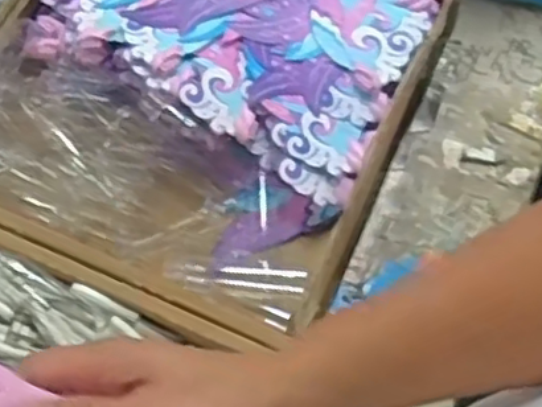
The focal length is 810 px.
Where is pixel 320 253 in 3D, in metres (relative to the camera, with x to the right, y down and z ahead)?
(0.035, 0.036, 0.602)

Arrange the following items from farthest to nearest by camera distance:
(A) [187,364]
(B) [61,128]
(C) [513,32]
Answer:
(C) [513,32] > (B) [61,128] > (A) [187,364]

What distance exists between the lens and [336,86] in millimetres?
663

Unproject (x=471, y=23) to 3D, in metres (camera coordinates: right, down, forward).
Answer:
(0.179, -0.162, 0.742)

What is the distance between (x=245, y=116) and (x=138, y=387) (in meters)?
0.334

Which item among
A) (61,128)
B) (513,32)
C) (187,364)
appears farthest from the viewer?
(513,32)

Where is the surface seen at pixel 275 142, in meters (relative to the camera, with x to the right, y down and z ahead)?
(0.003, -0.048, 0.632)

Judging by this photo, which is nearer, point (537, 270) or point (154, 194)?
point (537, 270)

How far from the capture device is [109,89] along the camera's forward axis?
0.657 m

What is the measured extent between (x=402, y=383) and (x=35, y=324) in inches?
12.54

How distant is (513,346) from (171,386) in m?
0.145

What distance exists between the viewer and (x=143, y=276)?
1.920 ft

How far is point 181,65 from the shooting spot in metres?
0.636

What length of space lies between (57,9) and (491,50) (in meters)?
0.381

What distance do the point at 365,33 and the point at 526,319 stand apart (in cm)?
37.9

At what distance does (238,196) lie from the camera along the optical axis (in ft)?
2.142

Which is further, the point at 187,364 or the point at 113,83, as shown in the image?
the point at 113,83

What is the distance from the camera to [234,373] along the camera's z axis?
342mm

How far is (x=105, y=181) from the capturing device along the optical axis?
63.4 cm

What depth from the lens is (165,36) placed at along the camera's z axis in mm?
645

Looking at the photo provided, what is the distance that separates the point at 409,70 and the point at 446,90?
2.48 inches

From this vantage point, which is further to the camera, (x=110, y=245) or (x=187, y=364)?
(x=110, y=245)

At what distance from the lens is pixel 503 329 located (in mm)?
357
